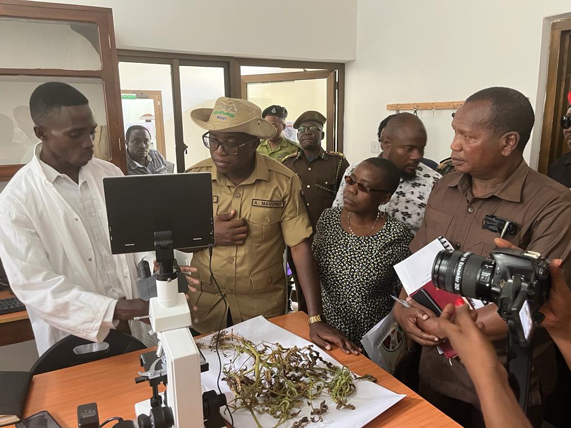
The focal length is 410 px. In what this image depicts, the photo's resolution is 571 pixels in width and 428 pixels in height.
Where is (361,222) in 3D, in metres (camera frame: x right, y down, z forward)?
(0.32, 0.04, 1.78)

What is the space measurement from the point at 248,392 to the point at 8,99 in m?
2.07

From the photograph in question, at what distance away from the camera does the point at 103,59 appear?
2.35 metres

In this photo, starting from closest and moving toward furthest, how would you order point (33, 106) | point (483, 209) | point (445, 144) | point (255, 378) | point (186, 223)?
1. point (186, 223)
2. point (255, 378)
3. point (483, 209)
4. point (33, 106)
5. point (445, 144)

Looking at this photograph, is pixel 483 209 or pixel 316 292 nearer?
pixel 483 209

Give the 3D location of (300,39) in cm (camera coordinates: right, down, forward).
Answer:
(13, -149, 354)

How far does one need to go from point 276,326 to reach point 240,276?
0.26m

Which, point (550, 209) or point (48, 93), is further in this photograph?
point (48, 93)

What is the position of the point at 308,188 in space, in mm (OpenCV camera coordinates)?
(168, -189, 3076)

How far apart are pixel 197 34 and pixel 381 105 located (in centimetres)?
164

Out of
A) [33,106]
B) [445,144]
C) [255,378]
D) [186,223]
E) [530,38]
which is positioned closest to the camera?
[186,223]

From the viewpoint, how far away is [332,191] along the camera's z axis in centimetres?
306

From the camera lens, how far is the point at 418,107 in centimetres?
323

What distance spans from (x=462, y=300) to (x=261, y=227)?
78cm

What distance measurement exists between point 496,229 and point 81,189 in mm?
1483

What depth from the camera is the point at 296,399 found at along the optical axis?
1094 mm

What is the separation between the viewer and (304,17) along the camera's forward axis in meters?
3.51

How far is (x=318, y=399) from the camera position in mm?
1097

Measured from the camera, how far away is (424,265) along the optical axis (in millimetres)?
1395

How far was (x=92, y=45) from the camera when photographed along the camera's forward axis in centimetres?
235

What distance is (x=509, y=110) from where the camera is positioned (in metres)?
1.29

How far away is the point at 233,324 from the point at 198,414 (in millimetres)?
833

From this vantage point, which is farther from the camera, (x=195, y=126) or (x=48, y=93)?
(x=195, y=126)
